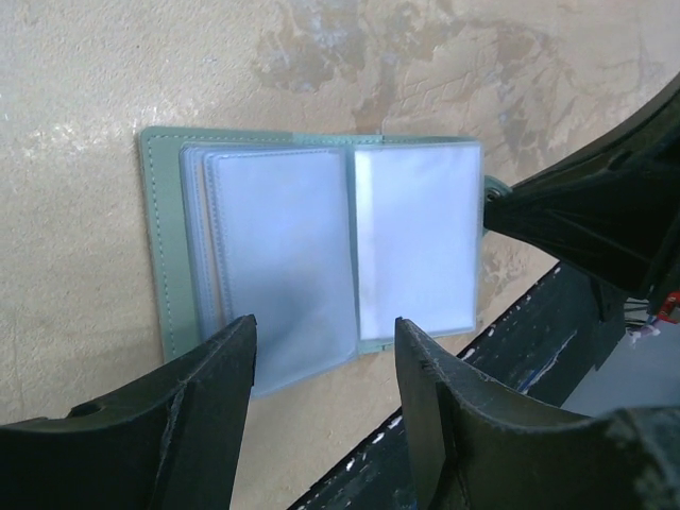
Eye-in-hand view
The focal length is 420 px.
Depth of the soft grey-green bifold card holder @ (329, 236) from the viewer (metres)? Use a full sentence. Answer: The soft grey-green bifold card holder @ (329, 236) appears at a camera distance of 0.172 metres.
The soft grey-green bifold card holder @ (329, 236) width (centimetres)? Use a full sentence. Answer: The width across the soft grey-green bifold card holder @ (329, 236) works out to 14.4 centimetres.
